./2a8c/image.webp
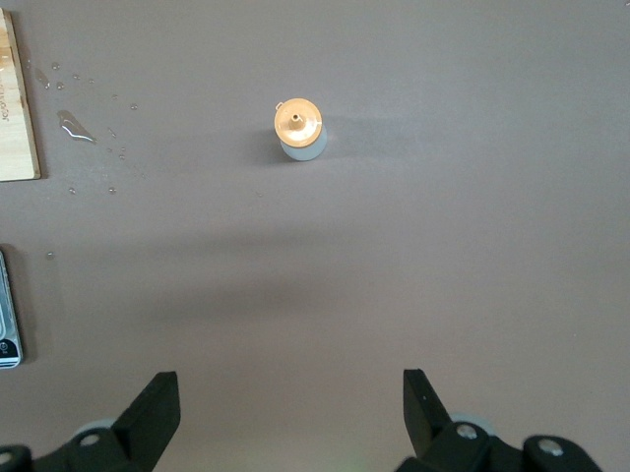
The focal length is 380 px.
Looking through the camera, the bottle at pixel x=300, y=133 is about 42.1 centimeters away.
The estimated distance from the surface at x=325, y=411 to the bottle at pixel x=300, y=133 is 46.7 centimeters.
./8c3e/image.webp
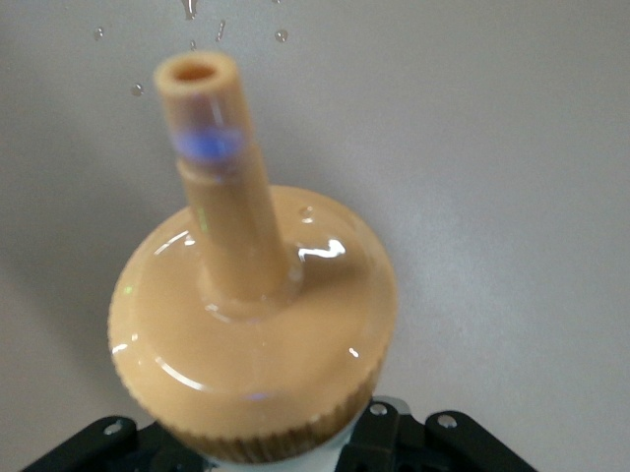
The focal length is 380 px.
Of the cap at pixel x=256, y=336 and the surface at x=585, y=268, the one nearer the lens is the cap at pixel x=256, y=336.
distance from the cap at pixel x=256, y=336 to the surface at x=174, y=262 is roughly 3.6 centimeters
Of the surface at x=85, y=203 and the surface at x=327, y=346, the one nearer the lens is the surface at x=327, y=346.
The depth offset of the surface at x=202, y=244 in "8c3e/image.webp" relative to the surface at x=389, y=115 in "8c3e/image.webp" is -18.0 centimeters.
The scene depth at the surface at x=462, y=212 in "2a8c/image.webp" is 58.3 centimeters.
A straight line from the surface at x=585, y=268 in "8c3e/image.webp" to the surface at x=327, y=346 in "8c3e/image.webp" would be 26.0 centimeters long.
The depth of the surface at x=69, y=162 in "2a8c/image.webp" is 58.5 centimeters.
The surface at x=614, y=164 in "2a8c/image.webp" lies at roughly 56.7 centimeters from the camera.
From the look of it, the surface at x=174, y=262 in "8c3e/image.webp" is 11.6 centimeters from the camera.
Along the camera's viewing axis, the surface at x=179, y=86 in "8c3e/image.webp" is 16.8 centimeters out.
